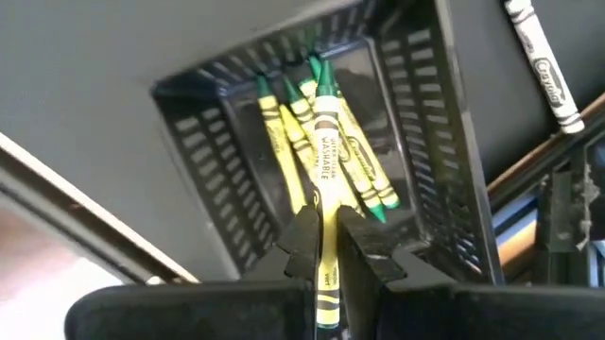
### Next, the distance between point (418, 266) and the white crayon located at (539, 57). Reply in plain English.
They're about 0.147 metres apart.

### Length of the straight line joining the yellow crayon located at (325, 155) and point (405, 48)? Reply in plain English.
That's roughly 0.061 metres.

### Is the white crayon located at (539, 57) more distant from the camera than 0.1 metres? (Y/N)
Y

